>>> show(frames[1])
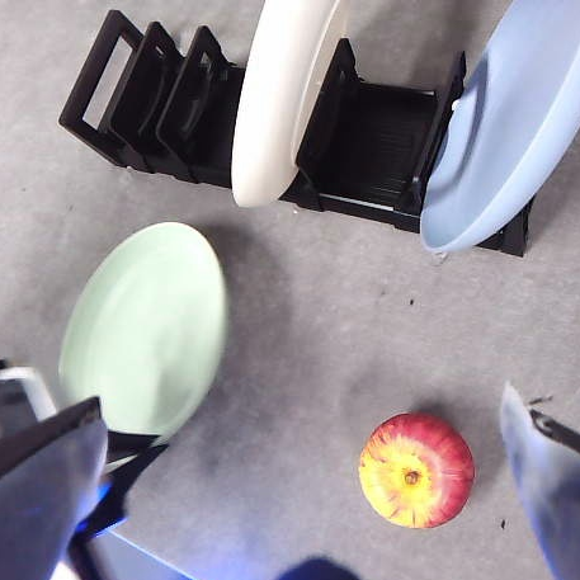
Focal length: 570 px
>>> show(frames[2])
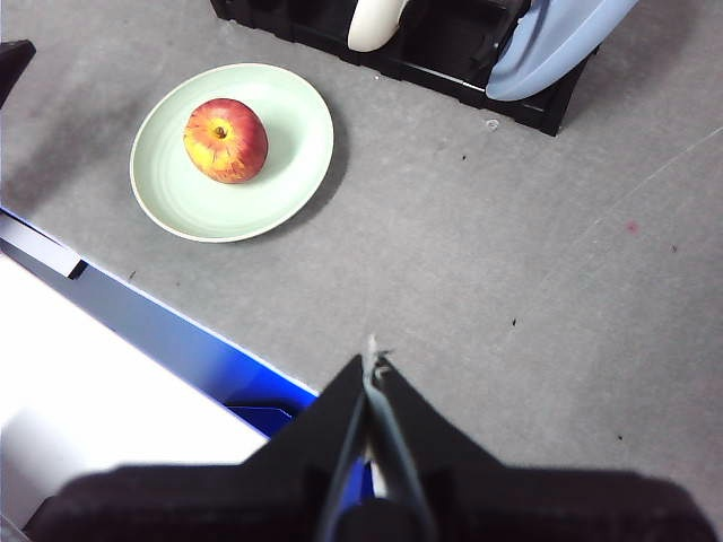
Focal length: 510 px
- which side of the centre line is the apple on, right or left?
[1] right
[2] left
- [2] left
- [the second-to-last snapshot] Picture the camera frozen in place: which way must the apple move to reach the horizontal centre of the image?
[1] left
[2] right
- [1] left
